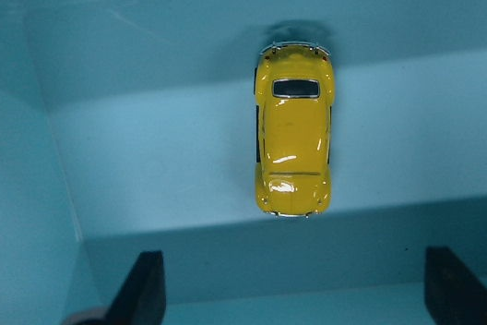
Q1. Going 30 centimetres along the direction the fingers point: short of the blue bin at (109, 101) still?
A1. no

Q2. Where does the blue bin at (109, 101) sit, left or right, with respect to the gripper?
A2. left

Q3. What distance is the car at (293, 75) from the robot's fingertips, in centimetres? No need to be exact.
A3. 10

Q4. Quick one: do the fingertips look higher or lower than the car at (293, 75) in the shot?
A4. lower

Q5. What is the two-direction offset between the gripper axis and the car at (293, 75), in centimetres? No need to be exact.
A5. right 1 / up 7

